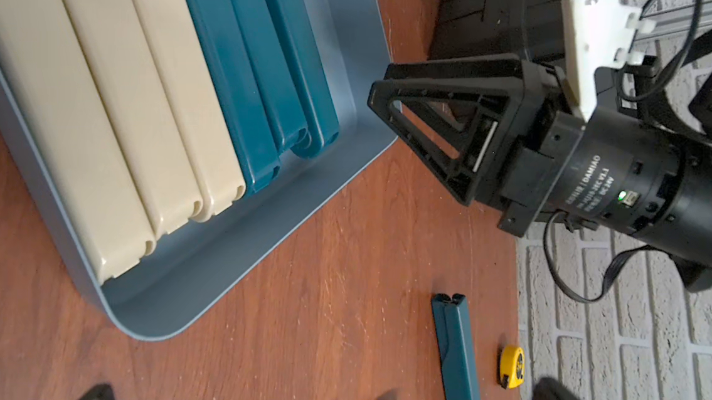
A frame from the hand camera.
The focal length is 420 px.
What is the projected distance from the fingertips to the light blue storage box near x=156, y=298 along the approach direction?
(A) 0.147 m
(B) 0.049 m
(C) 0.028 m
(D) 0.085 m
(D) 0.085 m
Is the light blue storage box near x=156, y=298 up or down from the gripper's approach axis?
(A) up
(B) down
(B) down
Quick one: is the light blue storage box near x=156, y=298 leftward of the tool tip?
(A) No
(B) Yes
(B) Yes
